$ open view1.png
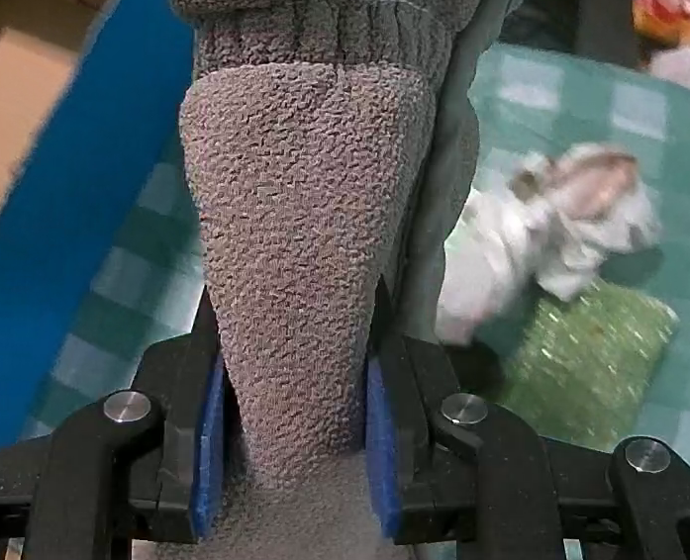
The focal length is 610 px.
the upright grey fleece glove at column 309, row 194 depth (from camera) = 0.10m
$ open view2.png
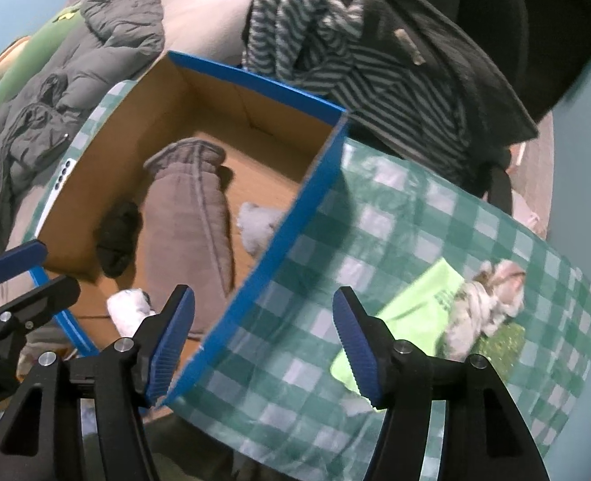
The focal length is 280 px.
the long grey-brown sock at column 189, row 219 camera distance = 0.26m
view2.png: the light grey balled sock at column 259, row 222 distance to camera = 0.24m
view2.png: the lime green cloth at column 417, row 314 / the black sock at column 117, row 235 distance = 0.35m
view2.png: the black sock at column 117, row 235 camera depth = 0.28m
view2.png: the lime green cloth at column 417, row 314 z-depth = 0.27m
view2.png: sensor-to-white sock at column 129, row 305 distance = 0.25m
